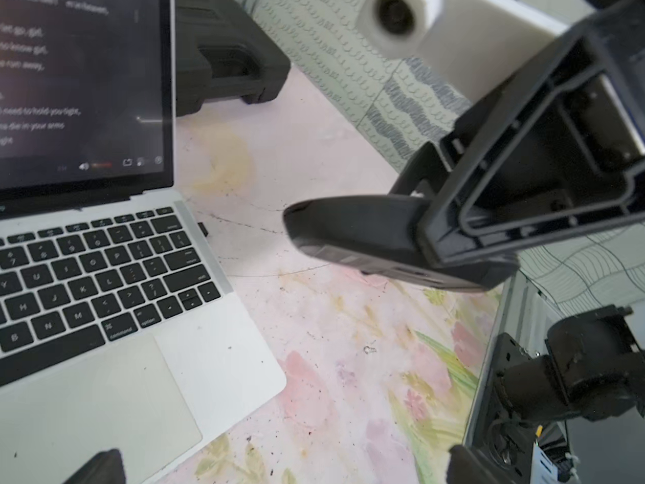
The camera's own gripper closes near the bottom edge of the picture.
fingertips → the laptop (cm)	21.9
